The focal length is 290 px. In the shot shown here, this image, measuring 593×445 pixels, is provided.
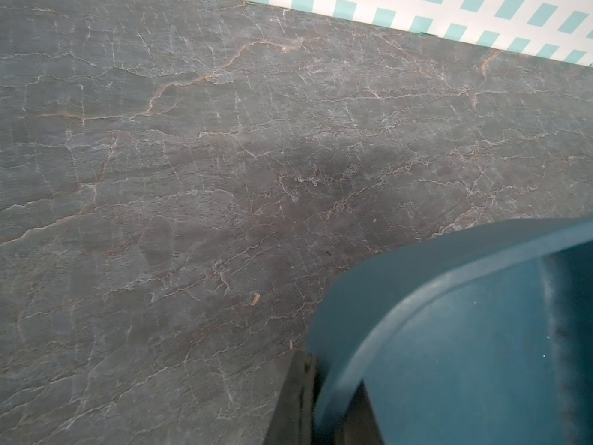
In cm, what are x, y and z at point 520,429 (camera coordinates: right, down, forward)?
(12.4, 10.7, 15.3)

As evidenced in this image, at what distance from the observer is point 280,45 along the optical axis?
326 millimetres

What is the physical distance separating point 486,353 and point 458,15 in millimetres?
456

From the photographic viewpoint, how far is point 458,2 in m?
0.383

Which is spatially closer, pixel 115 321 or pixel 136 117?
pixel 115 321

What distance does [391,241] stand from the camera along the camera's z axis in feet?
0.835

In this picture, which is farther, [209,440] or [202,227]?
[202,227]

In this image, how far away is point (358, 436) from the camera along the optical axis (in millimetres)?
65

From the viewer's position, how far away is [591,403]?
146 mm

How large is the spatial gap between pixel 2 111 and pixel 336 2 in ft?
1.246

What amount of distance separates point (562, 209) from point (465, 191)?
0.125 metres

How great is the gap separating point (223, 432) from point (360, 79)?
13.23 inches

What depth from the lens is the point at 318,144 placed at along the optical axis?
0.282 m

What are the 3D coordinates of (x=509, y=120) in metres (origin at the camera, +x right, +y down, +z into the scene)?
(0.278, -0.124, 0.346)

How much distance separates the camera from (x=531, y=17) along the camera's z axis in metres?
0.400

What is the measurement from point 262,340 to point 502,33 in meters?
0.547

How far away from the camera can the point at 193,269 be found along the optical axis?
220mm

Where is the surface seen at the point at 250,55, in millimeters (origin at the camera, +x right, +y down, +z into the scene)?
(-49, -171, 312)

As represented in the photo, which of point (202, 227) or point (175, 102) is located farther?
point (175, 102)

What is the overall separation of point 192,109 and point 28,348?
7.83 inches

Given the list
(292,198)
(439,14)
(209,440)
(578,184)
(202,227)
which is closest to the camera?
(209,440)

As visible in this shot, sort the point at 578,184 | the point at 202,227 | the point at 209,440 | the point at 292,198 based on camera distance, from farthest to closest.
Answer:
the point at 578,184 → the point at 292,198 → the point at 202,227 → the point at 209,440

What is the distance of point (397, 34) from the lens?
1.231 feet
